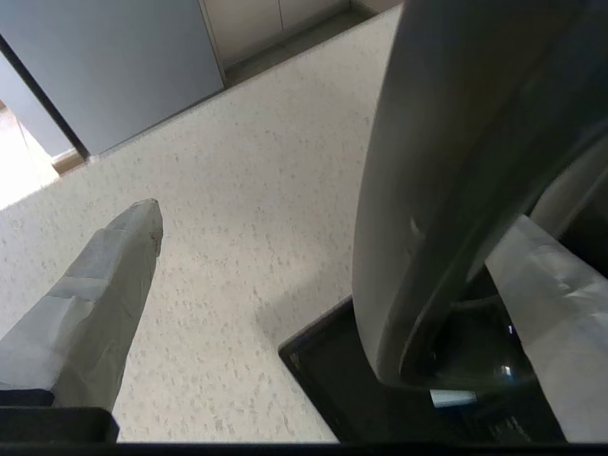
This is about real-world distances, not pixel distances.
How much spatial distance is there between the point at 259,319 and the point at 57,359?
204mm

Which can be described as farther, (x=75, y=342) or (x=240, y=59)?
(x=240, y=59)

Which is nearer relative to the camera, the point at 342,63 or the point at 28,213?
the point at 28,213

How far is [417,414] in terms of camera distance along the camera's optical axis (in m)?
0.22

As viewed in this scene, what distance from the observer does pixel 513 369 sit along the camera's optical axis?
9.9cm

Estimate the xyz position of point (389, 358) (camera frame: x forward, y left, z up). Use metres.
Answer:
(0.095, -0.019, -0.030)

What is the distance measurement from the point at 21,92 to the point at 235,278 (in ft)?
4.79

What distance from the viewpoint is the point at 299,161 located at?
12.94 inches

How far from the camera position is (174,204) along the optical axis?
315mm

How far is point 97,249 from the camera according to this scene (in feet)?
0.28

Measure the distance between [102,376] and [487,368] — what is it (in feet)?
0.28

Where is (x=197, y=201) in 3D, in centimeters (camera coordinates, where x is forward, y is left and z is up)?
(31.5, 8.4, 2.1)

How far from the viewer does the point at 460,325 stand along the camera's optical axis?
0.327 feet

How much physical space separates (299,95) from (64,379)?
1.138 feet

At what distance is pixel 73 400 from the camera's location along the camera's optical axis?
62 millimetres

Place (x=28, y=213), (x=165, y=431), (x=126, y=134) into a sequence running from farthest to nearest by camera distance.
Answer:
(x=126, y=134)
(x=28, y=213)
(x=165, y=431)

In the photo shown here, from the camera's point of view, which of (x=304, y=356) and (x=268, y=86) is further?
(x=268, y=86)

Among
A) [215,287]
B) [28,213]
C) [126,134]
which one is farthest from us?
[126,134]

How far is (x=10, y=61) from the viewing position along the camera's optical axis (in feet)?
4.03

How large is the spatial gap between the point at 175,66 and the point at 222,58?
0.796 feet

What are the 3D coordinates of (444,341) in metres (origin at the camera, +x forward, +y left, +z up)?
(0.099, -0.033, -0.027)

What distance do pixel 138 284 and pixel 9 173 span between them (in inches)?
77.05

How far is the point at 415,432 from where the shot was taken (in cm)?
21.2
